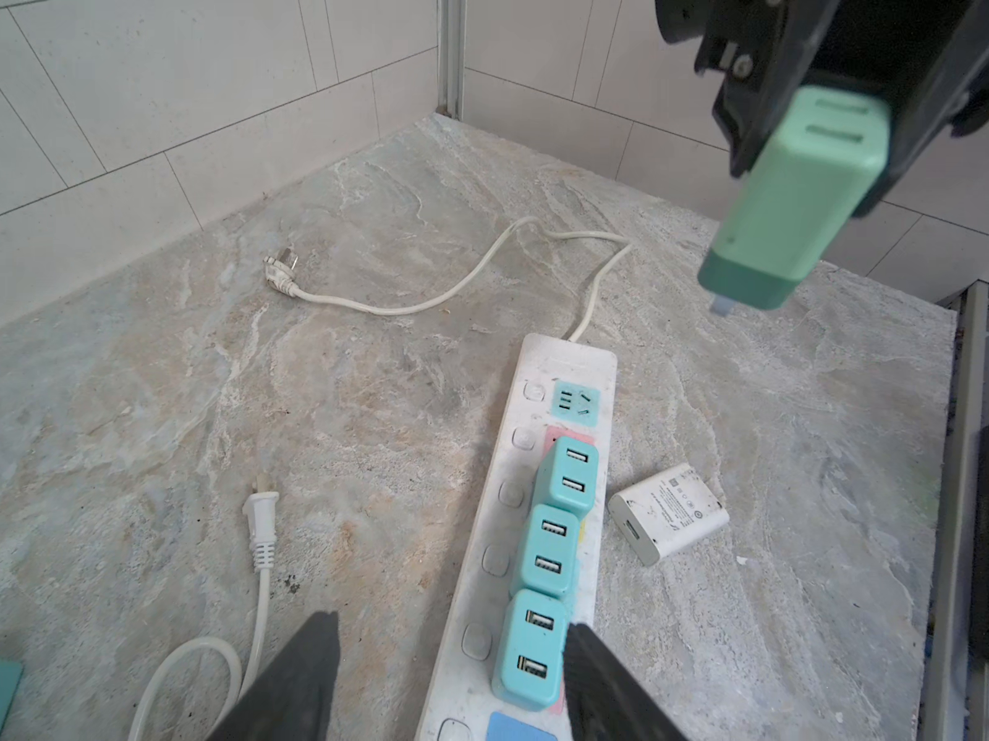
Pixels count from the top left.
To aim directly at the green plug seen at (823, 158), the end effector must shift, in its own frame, up.
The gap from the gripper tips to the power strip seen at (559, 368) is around 25.9 cm.
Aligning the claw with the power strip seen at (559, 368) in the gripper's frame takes 8.4 cm to the right and 5.0 cm down.
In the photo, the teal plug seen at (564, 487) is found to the right of the gripper.
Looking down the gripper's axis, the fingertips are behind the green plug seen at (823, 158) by 4.9 cm.
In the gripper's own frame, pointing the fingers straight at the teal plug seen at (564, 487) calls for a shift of 5.9 cm to the right and 5.9 cm down.
